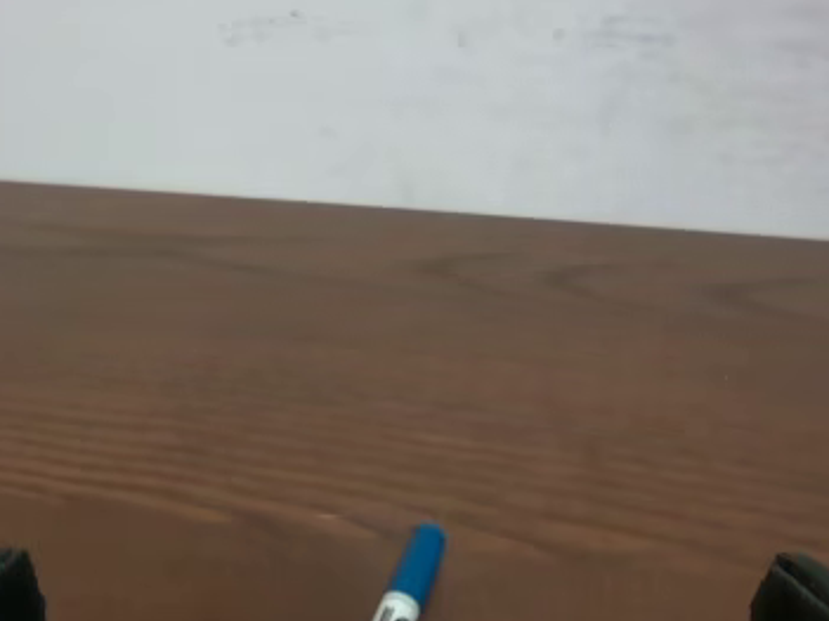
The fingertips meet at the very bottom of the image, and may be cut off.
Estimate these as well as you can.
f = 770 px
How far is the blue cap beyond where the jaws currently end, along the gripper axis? Approx. 0.145 metres
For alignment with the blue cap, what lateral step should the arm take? 0.009 metres to the right
